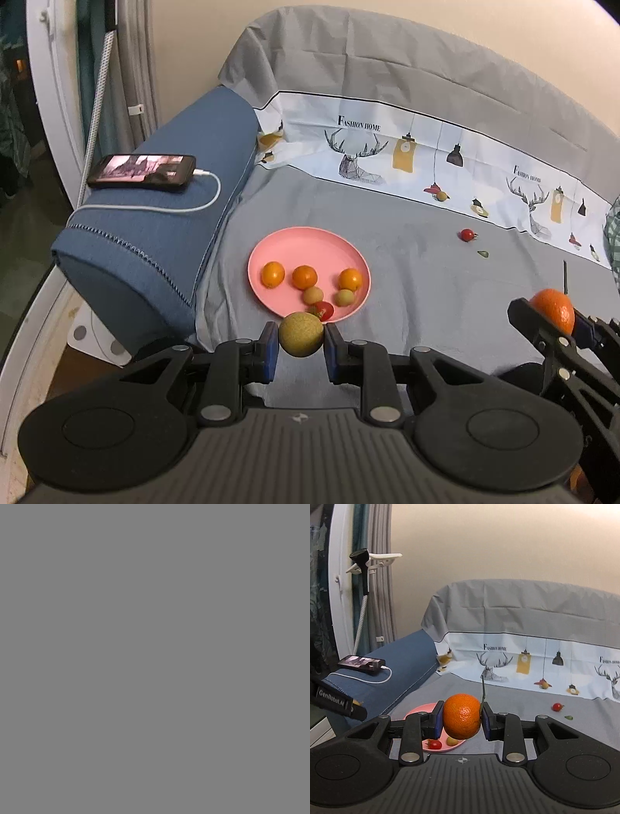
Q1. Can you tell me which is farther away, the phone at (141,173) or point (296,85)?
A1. point (296,85)

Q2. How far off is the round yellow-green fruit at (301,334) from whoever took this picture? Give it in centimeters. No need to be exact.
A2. 13cm

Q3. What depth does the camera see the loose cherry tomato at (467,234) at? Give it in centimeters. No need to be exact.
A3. 59cm

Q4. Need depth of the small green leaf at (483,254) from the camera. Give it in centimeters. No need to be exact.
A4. 58cm

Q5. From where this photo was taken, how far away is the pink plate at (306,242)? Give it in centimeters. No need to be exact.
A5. 52cm

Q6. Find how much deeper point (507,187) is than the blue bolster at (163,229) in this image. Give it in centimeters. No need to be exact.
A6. 41cm

